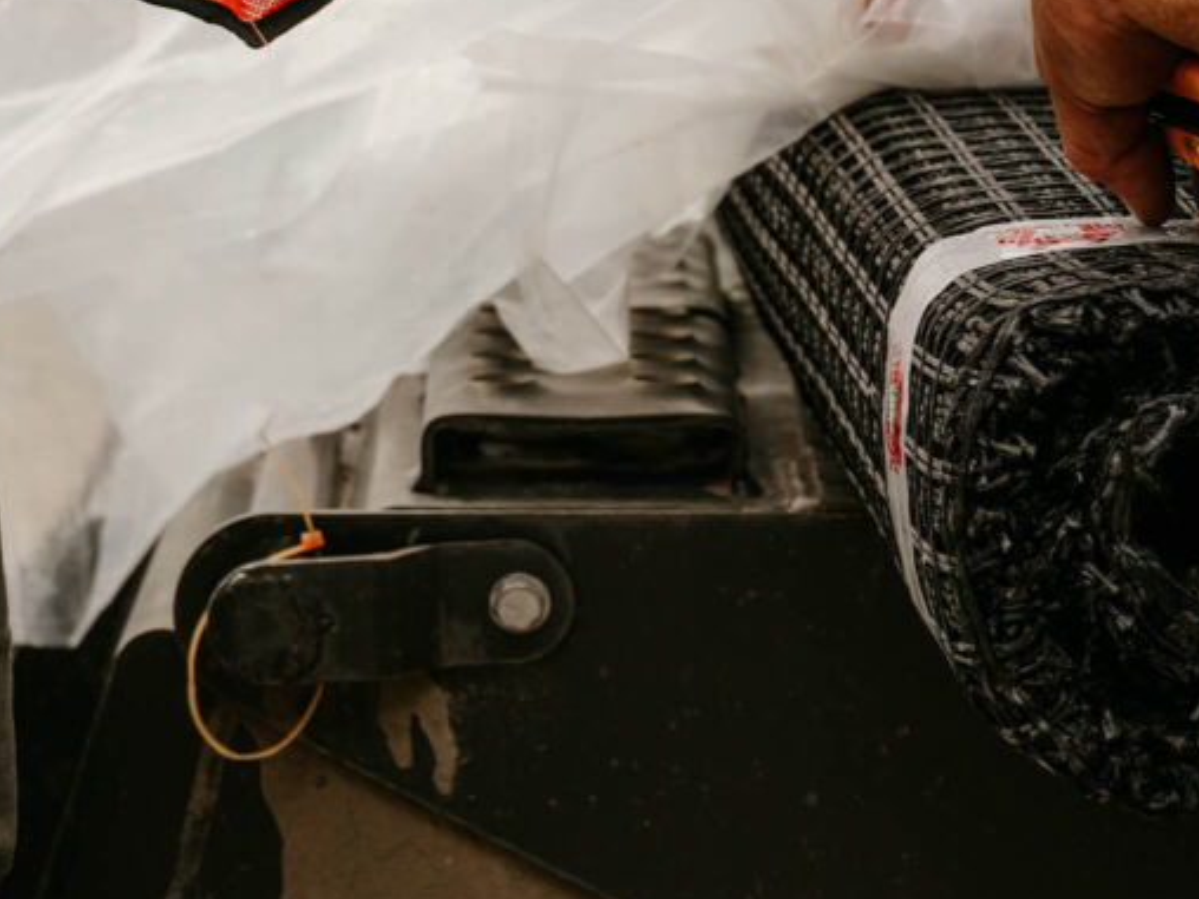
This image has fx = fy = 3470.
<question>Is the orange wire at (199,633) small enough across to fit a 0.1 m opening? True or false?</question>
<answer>true</answer>
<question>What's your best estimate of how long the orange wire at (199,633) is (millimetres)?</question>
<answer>approximately 127 mm</answer>
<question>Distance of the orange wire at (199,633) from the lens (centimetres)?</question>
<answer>approximately 144.8 cm</answer>
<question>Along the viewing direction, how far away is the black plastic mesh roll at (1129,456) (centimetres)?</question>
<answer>approximately 127.5 cm</answer>
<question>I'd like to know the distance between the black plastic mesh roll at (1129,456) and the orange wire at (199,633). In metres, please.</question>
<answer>approximately 0.404 m</answer>
